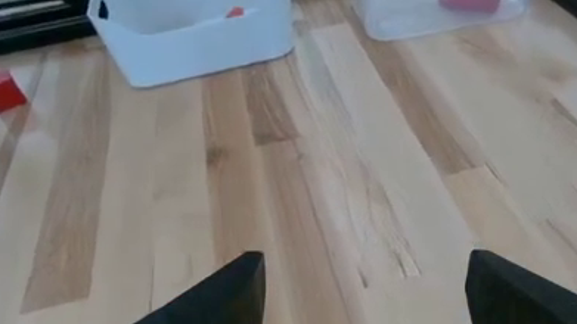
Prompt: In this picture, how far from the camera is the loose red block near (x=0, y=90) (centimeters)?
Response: Looks like 51.8 centimeters.

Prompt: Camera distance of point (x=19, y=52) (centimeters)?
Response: Roughly 62.6 centimeters.

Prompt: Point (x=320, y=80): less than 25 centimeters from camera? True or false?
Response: false

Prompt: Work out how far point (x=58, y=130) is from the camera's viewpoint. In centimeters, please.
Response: 48.5 centimeters or so.

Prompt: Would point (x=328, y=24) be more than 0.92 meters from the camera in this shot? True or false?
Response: false

